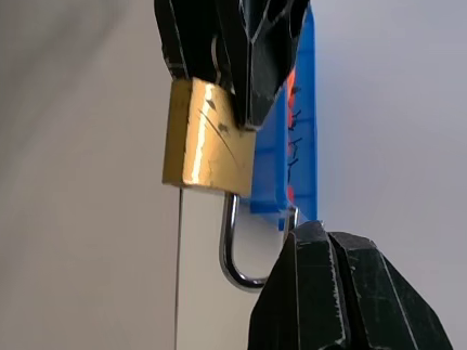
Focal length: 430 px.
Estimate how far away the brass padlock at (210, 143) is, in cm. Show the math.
Real span: about 2.3 cm
Edges: (206, 188), (216, 86)
Span in pixels = sqrt((216 - 206)^2 + (188 - 86)^2) = 102 px
Distance from the camera = focal length * real span / span in pixels = 430 * 2.3 / 102 = 9.7 cm
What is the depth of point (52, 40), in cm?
19.8
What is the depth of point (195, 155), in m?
0.090
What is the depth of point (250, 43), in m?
0.096
